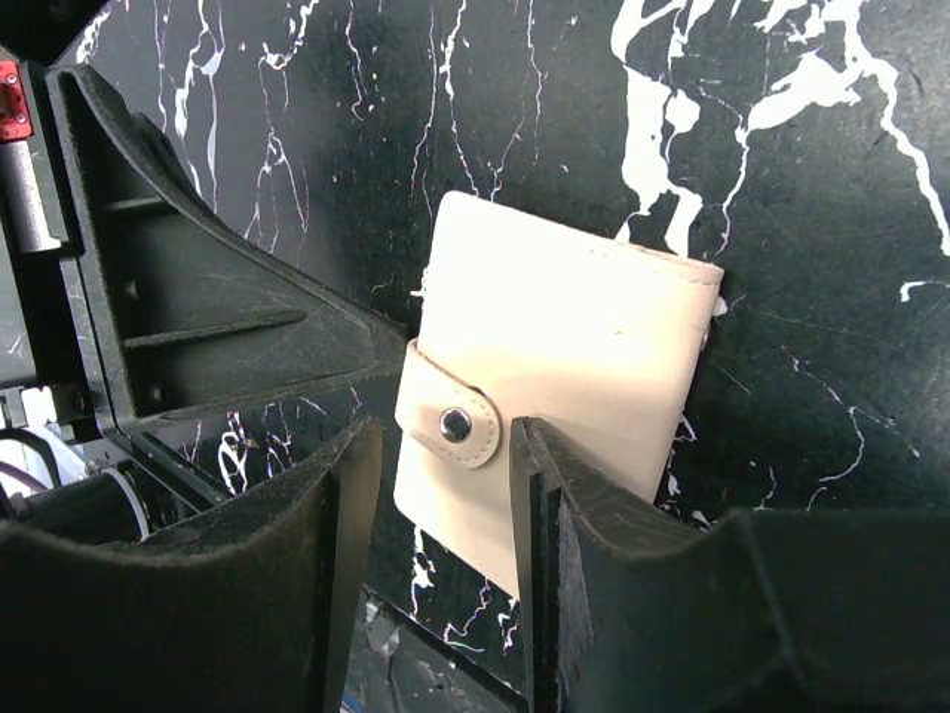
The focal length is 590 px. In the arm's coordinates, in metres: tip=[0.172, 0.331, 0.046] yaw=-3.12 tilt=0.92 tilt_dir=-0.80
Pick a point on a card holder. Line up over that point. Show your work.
Card holder: pixel (555, 323)
Spot straight below the gripper: (470, 417)
Offset right in the picture ≈ 0.022 m
Offset up in the picture ≈ 0.028 m
Picture right, in the arm's axes = (cos(yaw), sin(yaw)) = (cos(-3.12), sin(-3.12)) = (-1.000, -0.022)
Picture up, in the arm's axes = (-sin(yaw), cos(yaw)) = (0.022, -1.000)
Move = offset right × picture right + offset up × picture up = 0.022 × (-1.000, -0.022) + 0.028 × (0.022, -1.000) = (-0.021, -0.028) m
Target = tip + move = (0.172, 0.331) + (-0.021, -0.028) = (0.151, 0.303) m
Length of the move = √((-0.021)² + (-0.028)²) = 0.035 m
Lined up to begin with (within 0.02 m)? 0.035 ≥ 0.02, so no
